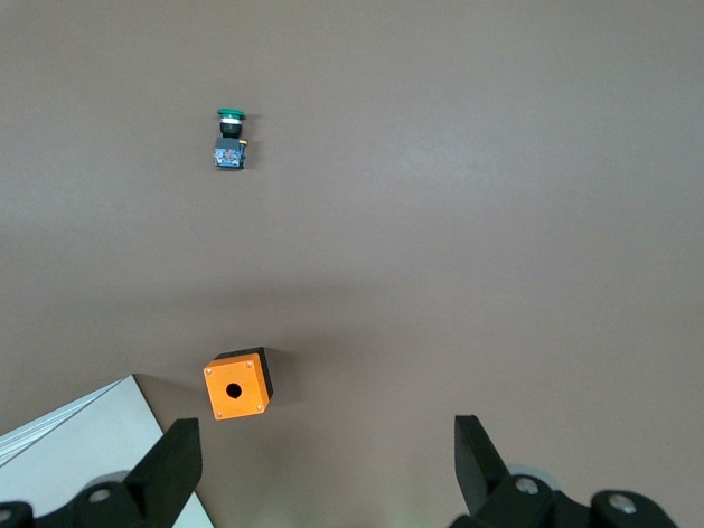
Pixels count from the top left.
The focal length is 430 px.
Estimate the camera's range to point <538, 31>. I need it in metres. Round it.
0.58 meters

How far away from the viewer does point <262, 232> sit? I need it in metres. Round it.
0.63 meters

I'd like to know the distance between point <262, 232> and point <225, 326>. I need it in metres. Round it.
0.15 meters

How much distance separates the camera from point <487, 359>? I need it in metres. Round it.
0.65 meters

